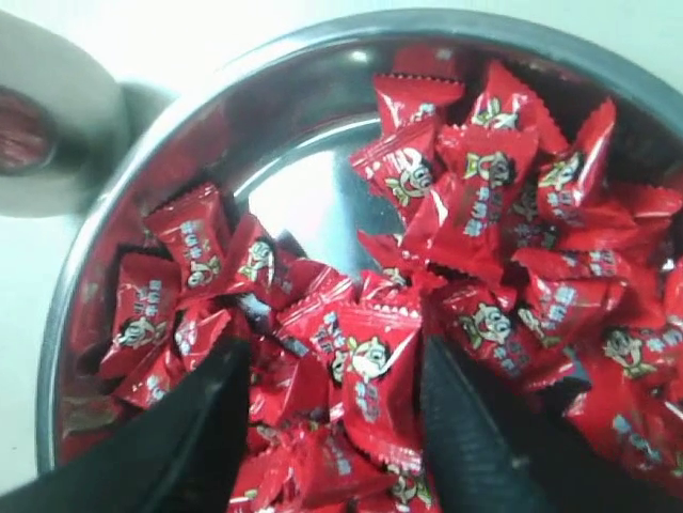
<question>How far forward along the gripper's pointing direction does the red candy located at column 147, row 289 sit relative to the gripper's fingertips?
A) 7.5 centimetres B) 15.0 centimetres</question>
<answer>A)</answer>
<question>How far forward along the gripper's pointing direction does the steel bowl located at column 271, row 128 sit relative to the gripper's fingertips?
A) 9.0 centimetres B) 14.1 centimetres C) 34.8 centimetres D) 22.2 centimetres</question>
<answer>A)</answer>
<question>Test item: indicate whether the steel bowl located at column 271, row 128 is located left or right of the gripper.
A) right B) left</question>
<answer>B)</answer>
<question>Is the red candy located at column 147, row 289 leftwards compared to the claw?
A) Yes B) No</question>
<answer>A)</answer>
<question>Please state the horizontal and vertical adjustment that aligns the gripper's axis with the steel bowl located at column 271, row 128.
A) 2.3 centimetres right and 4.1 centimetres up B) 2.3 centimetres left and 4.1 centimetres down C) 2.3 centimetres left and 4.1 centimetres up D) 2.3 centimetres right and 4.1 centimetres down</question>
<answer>C)</answer>
